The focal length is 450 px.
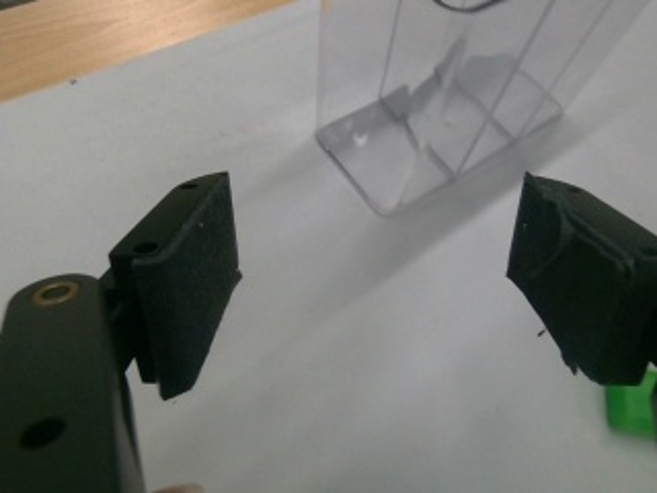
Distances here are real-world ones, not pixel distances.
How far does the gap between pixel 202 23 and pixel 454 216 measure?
196 mm

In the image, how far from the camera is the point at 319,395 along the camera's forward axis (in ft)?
0.527

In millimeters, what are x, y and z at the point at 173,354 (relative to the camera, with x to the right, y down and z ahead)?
(-29, 20, 84)

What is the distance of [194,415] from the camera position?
15.5 centimetres

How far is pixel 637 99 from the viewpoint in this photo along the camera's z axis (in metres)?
0.241

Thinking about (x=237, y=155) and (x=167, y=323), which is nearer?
(x=167, y=323)

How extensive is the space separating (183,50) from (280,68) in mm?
52

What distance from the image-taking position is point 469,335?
174 millimetres

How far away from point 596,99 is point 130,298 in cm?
25.9

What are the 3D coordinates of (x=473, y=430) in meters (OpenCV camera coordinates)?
(0.052, 0.066, 0.158)

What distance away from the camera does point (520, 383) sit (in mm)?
166

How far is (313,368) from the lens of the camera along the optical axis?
6.49 inches

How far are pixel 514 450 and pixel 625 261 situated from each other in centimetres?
10.9

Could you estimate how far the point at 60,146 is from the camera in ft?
0.668

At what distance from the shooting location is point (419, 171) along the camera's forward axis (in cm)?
18.1

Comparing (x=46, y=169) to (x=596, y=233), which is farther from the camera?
(x=46, y=169)

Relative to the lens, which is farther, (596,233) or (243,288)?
(243,288)

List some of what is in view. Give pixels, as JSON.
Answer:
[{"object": "clear box", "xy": [444, 93]}]
